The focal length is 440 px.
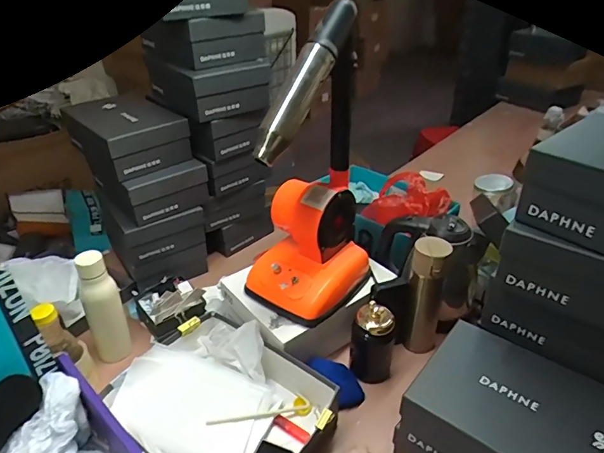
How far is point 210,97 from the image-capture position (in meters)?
0.895

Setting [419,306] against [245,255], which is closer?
[419,306]

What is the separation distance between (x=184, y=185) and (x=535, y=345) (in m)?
0.701

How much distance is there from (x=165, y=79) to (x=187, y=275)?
461 millimetres

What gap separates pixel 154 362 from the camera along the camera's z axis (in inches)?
29.35

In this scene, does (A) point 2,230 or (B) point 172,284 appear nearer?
(B) point 172,284

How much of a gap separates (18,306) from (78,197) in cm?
205.9

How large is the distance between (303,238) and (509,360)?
0.385 metres

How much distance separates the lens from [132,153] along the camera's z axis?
35.10 inches

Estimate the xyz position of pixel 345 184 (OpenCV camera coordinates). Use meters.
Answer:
(0.079, -0.078, 0.815)

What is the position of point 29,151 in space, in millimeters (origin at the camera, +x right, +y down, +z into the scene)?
(-1514, -419, 2400)

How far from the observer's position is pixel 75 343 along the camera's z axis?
77.7cm

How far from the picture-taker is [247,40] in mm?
936

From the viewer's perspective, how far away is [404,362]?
34.10 inches

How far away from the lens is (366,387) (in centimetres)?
81.1

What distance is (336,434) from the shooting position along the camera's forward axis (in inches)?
29.30

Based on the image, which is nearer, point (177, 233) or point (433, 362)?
point (433, 362)

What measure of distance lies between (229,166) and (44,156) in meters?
1.938

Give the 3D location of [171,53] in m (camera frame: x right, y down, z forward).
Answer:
(-0.276, -0.366, 0.922)

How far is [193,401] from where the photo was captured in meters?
0.709

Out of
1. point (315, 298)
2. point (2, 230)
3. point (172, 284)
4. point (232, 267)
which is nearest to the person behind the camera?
point (315, 298)

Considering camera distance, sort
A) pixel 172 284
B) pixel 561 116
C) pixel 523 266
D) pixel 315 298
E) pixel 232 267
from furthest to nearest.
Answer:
pixel 561 116
pixel 232 267
pixel 172 284
pixel 315 298
pixel 523 266

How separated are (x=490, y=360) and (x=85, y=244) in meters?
2.109
